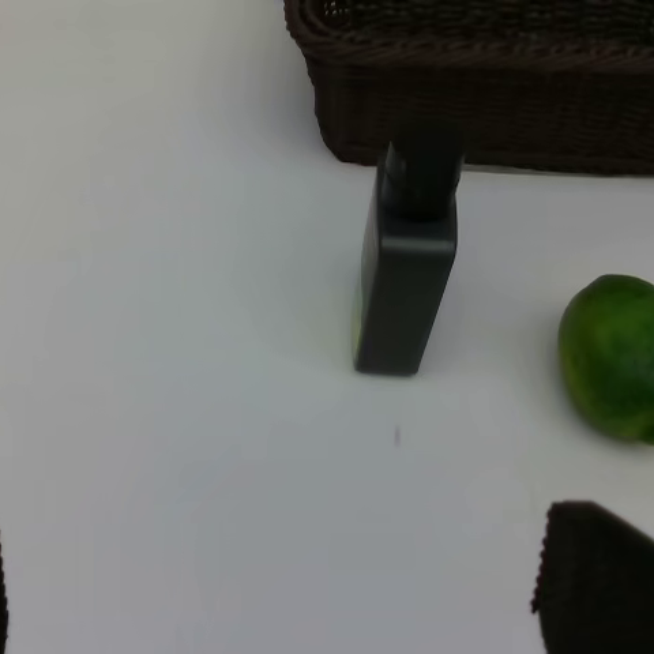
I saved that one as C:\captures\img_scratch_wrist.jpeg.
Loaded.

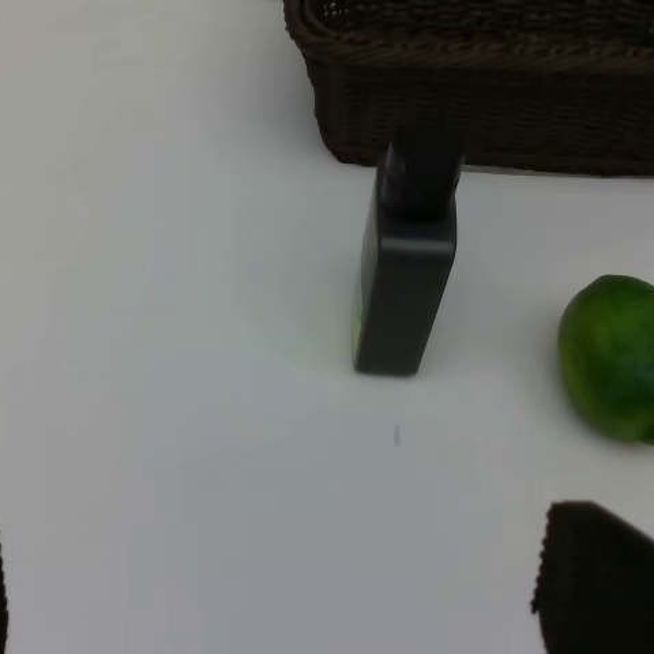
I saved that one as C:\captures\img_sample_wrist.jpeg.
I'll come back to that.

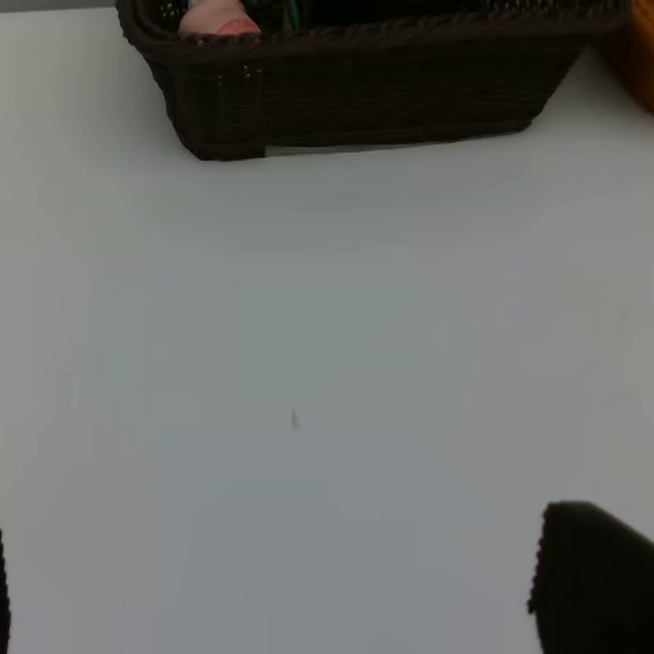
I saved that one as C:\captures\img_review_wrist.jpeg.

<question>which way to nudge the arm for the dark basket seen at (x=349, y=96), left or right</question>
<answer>right</answer>
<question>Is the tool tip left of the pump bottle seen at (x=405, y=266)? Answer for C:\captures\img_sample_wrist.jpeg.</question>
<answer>yep</answer>
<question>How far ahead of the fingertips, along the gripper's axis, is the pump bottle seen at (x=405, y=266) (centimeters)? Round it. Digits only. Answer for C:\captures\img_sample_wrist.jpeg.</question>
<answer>23</answer>
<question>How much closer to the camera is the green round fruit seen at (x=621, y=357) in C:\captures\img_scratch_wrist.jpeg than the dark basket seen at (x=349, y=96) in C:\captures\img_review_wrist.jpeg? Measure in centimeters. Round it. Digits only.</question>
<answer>11</answer>
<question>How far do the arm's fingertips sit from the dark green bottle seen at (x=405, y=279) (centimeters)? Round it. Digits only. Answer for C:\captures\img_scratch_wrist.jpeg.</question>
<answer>25</answer>
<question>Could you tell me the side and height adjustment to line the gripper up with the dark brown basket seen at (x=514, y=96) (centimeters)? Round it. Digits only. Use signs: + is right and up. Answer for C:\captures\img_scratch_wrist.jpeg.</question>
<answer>15, 2</answer>
